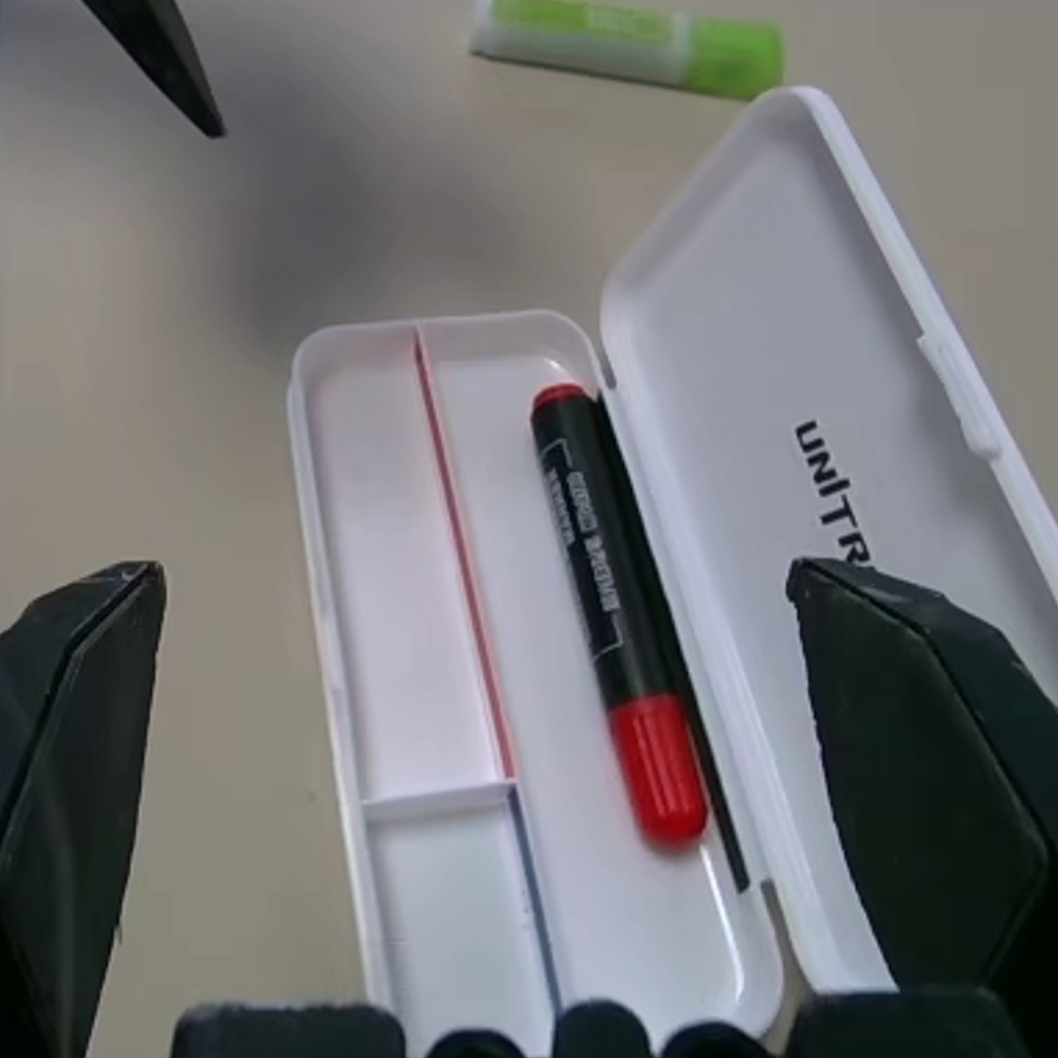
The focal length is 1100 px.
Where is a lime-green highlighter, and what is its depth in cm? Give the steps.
Location: (626, 37)
Edge pixels: (476, 20), (783, 67)
Apparent size = sqrt((783 - 476)^2 + (67 - 20)^2) = 311 px
Real size: about 10.7 cm
Distance from the camera = focal length * real size / apparent size = 1100 * 10.7 / 311 = 37.8 cm
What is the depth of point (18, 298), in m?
0.315
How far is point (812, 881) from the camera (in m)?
0.228
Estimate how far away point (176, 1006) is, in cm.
22.6
